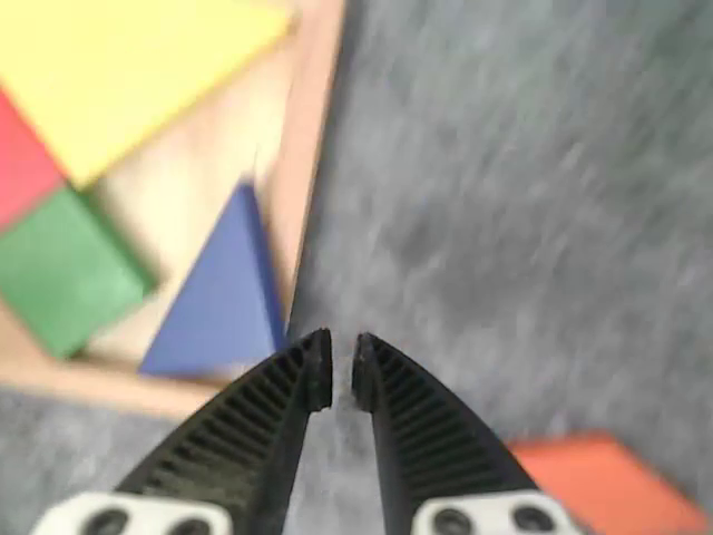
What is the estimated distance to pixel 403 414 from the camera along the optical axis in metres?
0.102

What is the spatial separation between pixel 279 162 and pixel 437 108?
0.045 meters

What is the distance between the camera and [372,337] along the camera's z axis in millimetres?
130

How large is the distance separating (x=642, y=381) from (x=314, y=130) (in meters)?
0.124

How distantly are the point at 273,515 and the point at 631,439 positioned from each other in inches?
4.90

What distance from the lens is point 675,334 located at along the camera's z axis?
0.502 feet

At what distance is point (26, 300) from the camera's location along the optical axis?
14.1 centimetres

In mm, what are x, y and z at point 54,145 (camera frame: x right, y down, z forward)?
(-81, -32, 130)

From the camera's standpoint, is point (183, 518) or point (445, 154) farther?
point (445, 154)

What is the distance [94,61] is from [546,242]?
12.9cm

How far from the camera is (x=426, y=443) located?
92 mm

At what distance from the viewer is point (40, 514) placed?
0.171 metres

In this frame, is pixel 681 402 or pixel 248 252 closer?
pixel 248 252

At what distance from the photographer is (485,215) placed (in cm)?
14.4

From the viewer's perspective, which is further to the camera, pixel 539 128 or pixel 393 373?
pixel 539 128

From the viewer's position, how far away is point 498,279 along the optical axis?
149 mm

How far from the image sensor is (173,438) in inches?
3.52

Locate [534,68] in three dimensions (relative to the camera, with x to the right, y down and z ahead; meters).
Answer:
(0.044, -0.053, 0.134)

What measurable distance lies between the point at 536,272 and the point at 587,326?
2.4 centimetres

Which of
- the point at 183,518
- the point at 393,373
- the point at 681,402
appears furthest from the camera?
the point at 681,402

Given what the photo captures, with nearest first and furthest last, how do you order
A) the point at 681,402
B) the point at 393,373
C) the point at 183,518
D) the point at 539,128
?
the point at 183,518 → the point at 393,373 → the point at 539,128 → the point at 681,402

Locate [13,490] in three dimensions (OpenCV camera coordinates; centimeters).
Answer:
(-12.0, 7.5, 16.9)

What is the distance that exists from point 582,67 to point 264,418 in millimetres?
118
